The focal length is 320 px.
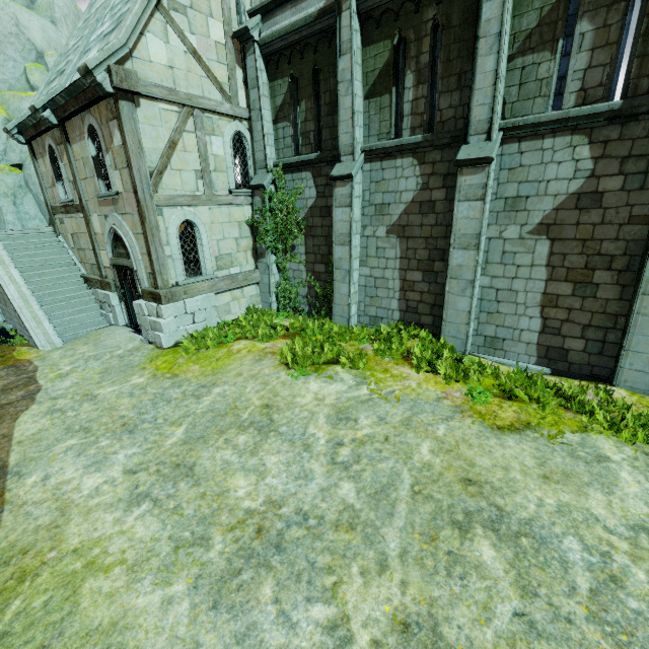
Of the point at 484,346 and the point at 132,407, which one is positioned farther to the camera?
the point at 484,346

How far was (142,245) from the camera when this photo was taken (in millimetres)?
10062

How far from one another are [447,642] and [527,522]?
1771 millimetres

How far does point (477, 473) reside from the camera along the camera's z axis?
4.77 metres

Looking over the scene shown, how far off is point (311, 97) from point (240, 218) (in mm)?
4590

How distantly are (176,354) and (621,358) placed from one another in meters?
11.2

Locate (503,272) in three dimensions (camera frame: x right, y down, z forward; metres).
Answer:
(4.52, -1.32, 8.19)

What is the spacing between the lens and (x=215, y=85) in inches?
410

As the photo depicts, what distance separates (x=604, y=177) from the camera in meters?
6.73

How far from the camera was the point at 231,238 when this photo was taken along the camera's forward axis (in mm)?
11914

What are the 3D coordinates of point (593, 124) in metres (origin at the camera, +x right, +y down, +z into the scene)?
(5.53, -4.12, 6.67)

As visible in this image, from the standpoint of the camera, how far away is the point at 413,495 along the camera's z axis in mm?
4555

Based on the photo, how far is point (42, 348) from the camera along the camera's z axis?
11.1 m

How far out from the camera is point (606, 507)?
13.6 ft

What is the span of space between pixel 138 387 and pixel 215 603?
239 inches

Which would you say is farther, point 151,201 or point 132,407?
point 151,201

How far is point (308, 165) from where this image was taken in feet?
36.2

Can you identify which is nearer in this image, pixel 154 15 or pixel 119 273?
pixel 154 15

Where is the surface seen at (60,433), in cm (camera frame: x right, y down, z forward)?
(-544, 225, 668)

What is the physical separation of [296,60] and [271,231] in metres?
5.33

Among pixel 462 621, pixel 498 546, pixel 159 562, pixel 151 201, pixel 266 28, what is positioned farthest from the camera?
pixel 266 28

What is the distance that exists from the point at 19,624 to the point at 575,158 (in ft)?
37.9

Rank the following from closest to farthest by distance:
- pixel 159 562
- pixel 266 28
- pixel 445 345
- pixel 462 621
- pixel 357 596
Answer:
pixel 462 621
pixel 357 596
pixel 159 562
pixel 445 345
pixel 266 28
